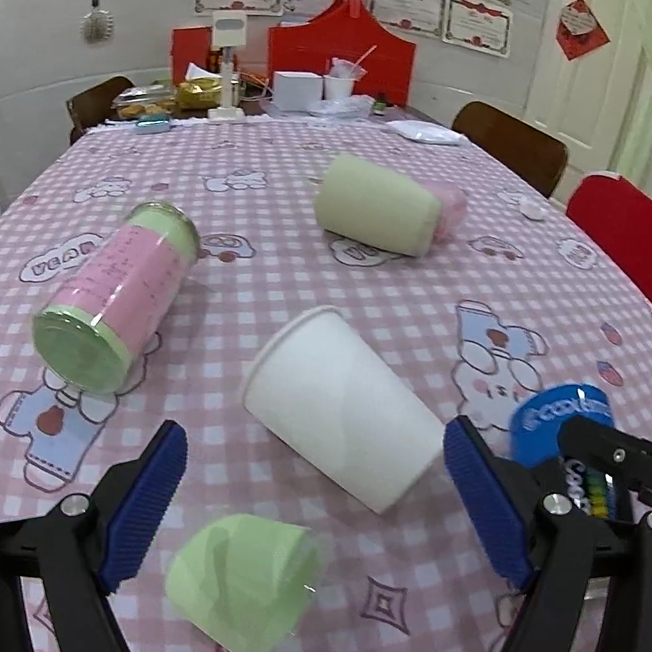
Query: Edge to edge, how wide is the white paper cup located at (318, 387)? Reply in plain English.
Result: The physical width of the white paper cup located at (318, 387) comes out to 58 mm.
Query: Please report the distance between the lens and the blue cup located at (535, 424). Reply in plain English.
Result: Along the camera's viewing axis, the blue cup located at (535, 424) is 172 mm out.
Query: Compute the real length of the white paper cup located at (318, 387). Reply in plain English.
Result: The physical length of the white paper cup located at (318, 387) comes to roughly 87 mm.
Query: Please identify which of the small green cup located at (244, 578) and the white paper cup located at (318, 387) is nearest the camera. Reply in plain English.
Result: Between the small green cup located at (244, 578) and the white paper cup located at (318, 387), the one closer to the camera is the small green cup.
